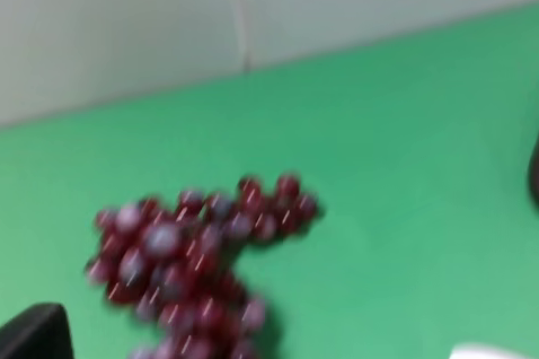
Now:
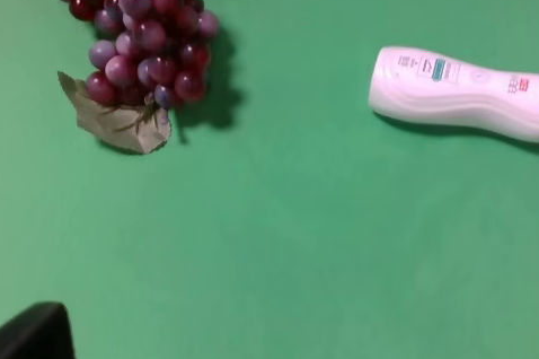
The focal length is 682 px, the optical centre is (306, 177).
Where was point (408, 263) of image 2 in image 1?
out of view
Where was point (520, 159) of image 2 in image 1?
out of view
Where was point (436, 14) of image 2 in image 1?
[503, 285]
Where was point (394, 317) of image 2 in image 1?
out of view
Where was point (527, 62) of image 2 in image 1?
out of view
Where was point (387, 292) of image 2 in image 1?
out of view
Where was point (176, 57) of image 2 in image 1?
out of view
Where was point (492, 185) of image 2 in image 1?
out of view
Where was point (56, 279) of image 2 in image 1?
out of view
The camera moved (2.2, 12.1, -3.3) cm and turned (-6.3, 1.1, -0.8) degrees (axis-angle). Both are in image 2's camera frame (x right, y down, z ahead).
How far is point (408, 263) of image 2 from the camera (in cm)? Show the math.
In image 1: out of view, so can't triangulate
Depth by eye ≈ 34.6 cm
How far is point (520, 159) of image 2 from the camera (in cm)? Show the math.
In image 1: out of view, so can't triangulate
Depth by eye ≈ 38.2 cm
